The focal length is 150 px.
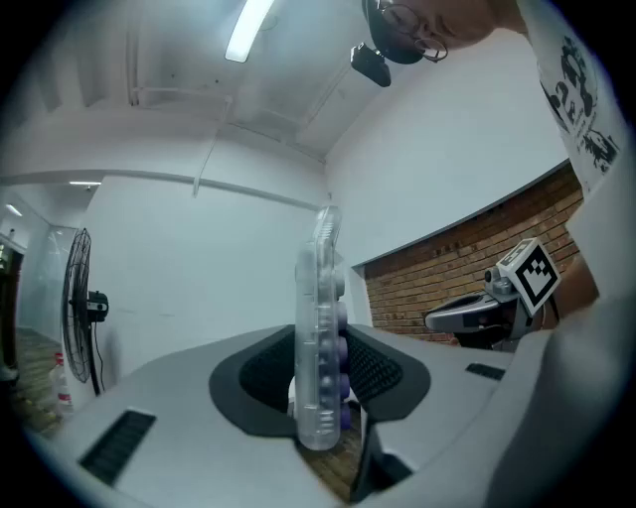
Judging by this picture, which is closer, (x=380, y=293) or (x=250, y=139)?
(x=380, y=293)

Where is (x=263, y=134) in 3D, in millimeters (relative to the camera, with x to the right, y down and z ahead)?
(-772, -1675, 1711)

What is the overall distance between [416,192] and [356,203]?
66.1 cm

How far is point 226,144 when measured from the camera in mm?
1377

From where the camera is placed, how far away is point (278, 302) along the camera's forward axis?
1.214m

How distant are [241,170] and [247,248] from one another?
0.896 m

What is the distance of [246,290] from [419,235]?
1.423 metres

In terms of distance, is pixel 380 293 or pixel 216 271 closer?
pixel 216 271

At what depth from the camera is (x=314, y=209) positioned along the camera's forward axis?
5.922ft

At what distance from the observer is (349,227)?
1.641 metres

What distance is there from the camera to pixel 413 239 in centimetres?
106.8

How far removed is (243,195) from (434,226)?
67.60 inches

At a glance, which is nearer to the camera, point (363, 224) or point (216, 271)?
point (216, 271)

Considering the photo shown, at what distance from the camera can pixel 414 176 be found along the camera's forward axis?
107.9cm

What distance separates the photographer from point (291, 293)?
4.278ft

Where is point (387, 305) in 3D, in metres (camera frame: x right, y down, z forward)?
(0.658, 0.502, 1.335)

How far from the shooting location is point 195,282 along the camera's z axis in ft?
3.019

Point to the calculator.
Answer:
[322, 337]
